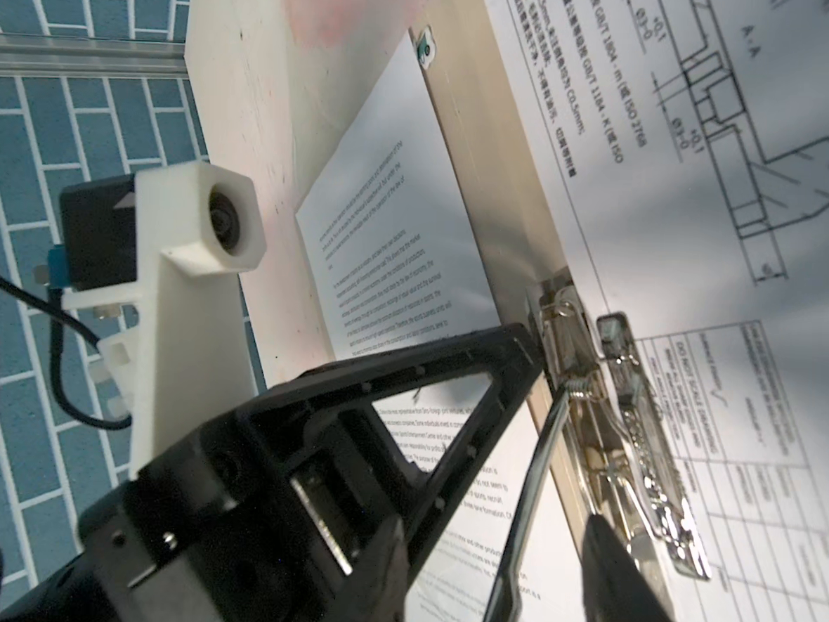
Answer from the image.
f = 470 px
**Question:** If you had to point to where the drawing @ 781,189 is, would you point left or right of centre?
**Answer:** right

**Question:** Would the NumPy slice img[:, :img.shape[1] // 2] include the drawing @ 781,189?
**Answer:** no

